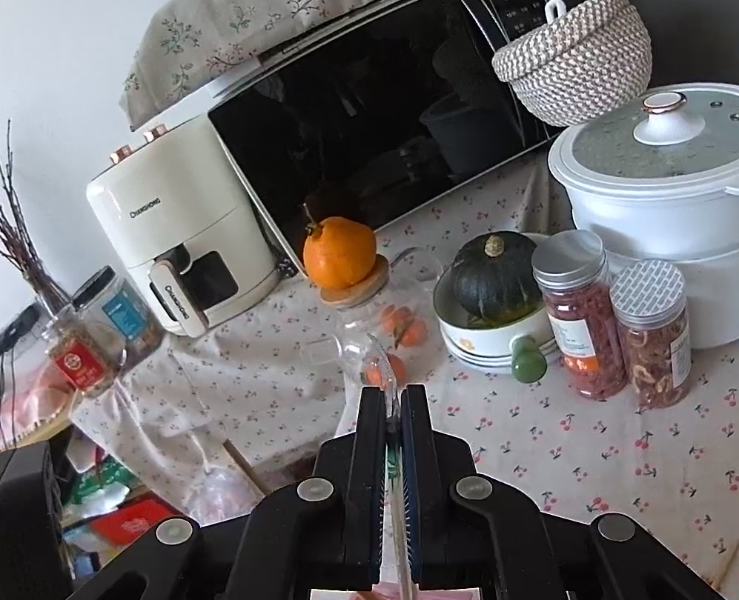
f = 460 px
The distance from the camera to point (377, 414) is 10.8 centimetres.
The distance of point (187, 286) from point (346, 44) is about 37.9 centimetres.
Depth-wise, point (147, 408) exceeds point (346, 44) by 21.0 centimetres.
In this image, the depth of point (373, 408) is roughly 11.1 centimetres.
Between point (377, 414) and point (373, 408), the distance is 0.3 centimetres.
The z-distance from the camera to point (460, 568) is 6.4 centimetres.
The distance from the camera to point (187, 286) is 59.9 centimetres.
